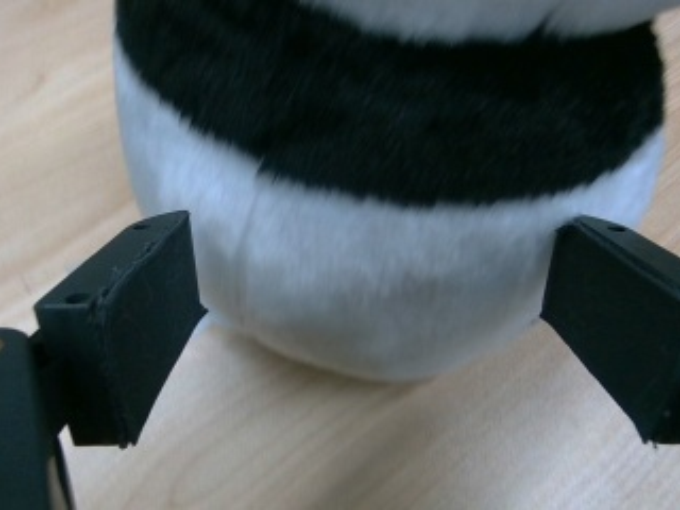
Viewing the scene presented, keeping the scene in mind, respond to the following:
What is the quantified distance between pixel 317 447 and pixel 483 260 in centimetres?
8.6

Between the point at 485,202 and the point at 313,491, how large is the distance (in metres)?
0.103

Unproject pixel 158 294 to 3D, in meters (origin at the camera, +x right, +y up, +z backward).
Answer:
(-0.034, -0.007, -0.085)

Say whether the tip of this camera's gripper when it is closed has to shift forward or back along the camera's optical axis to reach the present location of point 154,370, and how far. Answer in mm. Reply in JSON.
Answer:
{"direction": "back", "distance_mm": 24}

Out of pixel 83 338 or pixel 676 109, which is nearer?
pixel 83 338

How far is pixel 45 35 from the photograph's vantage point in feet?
0.898

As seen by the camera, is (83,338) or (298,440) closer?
(83,338)

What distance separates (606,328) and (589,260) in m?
0.014

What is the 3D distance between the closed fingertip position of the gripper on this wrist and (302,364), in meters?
0.074

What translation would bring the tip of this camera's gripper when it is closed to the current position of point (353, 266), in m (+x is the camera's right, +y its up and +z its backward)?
(-0.002, -0.008, -0.015)

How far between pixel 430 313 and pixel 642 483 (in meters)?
0.090

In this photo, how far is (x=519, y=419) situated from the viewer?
152mm

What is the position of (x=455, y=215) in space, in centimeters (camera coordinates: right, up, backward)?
(2.9, 1.0, -11.6)

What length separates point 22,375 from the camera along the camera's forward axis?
0.199 feet

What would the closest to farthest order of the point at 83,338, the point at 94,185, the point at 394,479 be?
1. the point at 83,338
2. the point at 394,479
3. the point at 94,185

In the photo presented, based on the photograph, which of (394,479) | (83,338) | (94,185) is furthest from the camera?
(94,185)

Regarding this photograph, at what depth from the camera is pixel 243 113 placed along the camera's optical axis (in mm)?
114

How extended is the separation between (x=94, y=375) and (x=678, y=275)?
9.4cm

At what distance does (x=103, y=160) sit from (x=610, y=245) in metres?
0.216

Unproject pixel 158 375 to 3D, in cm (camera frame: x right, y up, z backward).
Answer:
(-3.4, -2.2, -8.6)

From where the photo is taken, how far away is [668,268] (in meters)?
0.076

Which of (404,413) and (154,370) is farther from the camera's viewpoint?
(404,413)

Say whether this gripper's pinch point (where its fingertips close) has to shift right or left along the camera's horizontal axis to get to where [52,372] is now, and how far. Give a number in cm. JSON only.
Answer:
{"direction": "left", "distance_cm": 4.8}

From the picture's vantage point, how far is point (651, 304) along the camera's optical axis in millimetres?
75

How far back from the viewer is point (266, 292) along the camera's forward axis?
0.392 feet

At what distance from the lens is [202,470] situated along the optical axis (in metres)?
0.149

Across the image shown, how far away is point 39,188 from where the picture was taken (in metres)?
0.213
